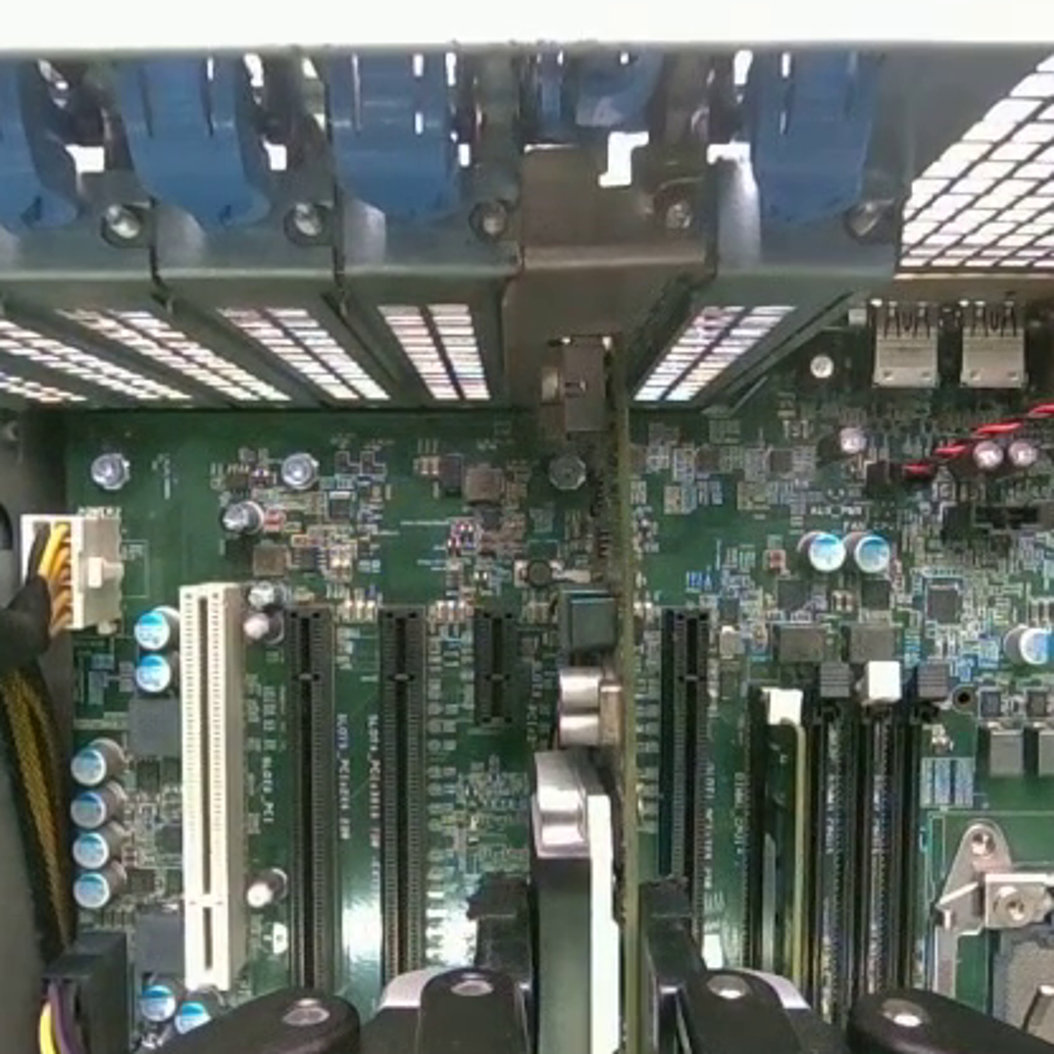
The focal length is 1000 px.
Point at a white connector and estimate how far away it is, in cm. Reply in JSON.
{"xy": [209, 606], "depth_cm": 20.8}
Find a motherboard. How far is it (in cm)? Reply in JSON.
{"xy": [969, 715], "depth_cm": 22.1}
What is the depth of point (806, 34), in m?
0.068
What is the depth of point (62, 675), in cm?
21.9
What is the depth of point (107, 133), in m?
0.106
